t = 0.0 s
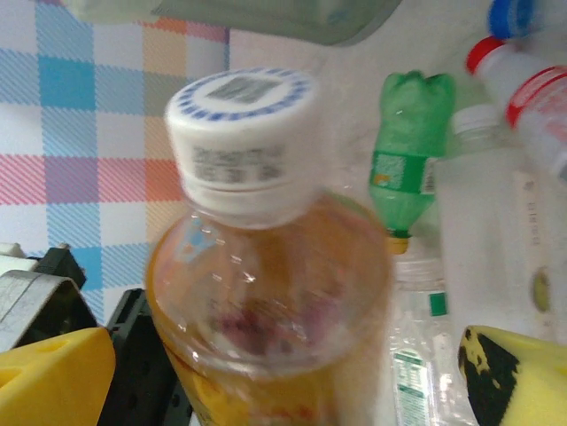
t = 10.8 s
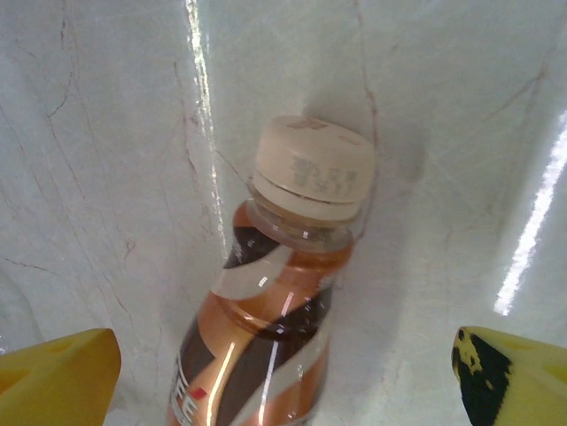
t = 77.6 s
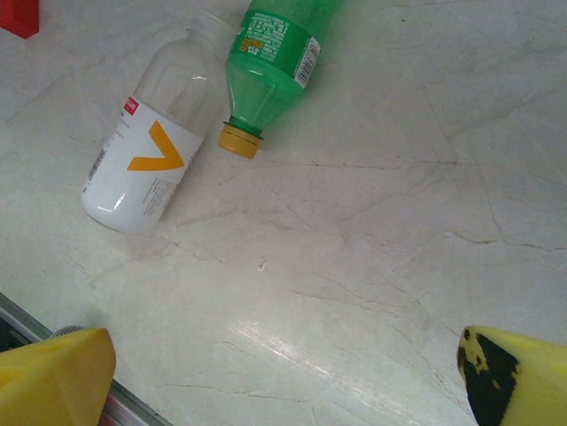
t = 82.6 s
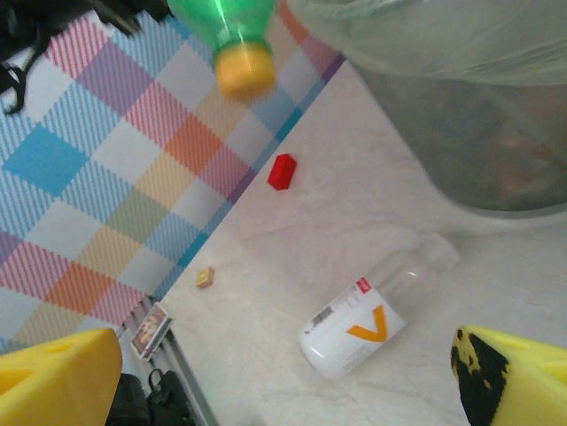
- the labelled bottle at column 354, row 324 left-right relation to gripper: right
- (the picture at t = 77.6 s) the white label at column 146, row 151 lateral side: left
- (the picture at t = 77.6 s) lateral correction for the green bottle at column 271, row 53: 0.3 inches left
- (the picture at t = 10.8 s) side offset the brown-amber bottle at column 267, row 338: 0.2 inches left
